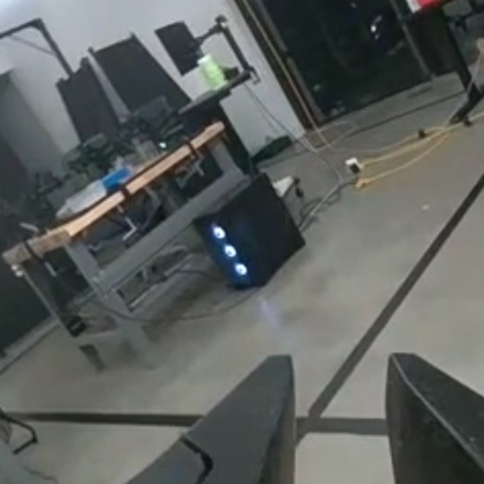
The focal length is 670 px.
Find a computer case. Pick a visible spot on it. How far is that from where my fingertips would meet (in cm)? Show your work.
Where the fingertips would meet: pixel (348, 385), depth ≈ 11.0 cm
Computer case: pixel (253, 238), depth ≈ 373.2 cm
Forward = object depth - fingertip depth = 373.2 - 11.0 = 362.2 cm
Right of the fingertips ≈ -19.8 cm
Down from the fingertips ≈ -18.8 cm
Total distance = √(forward² + right² + down²) = √(362.2² + (-19.8)² + (-18.8)²) = 363.2 cm
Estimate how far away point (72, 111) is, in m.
4.028
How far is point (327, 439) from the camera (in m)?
2.100
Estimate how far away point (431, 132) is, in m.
4.431
